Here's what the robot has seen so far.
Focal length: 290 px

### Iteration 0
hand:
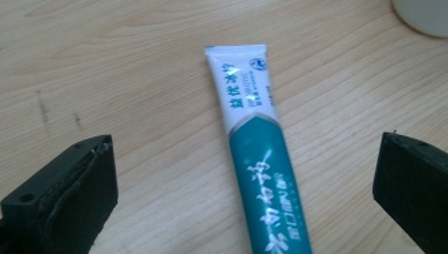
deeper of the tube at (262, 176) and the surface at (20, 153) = The surface at (20, 153).
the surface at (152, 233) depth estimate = 17 cm.
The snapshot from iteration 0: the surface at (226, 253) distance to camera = 17 cm.
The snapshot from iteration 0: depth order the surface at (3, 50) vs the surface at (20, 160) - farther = The surface at (3, 50).

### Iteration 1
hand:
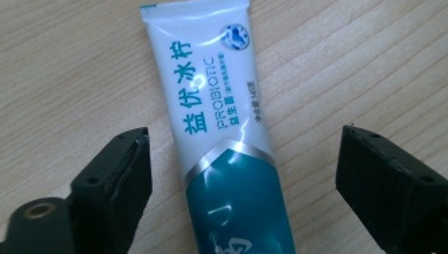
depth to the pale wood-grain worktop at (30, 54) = 13 cm.

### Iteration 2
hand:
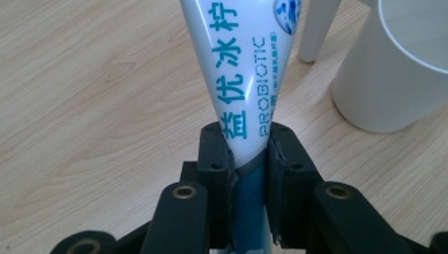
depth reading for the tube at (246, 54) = 8 cm.

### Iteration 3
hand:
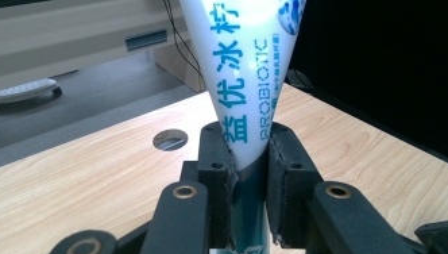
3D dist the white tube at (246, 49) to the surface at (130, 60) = 221 cm.
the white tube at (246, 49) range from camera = 8 cm.
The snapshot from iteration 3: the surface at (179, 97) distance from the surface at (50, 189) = 137 cm.

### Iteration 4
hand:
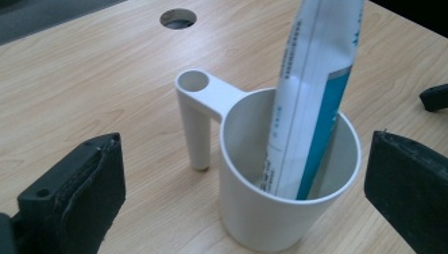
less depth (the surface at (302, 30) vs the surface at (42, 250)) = The surface at (42, 250).
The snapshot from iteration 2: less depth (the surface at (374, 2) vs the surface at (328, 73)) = The surface at (374, 2).
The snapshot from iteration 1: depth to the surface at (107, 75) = 13 cm.
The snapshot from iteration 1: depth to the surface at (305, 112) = 13 cm.
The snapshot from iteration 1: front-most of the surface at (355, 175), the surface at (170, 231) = The surface at (355, 175).
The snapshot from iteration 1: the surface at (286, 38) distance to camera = 13 cm.
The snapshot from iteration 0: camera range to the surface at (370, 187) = 18 cm.
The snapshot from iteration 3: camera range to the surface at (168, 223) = 6 cm.
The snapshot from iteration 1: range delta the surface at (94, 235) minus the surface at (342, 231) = -5 cm.
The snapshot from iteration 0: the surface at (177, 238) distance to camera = 17 cm.
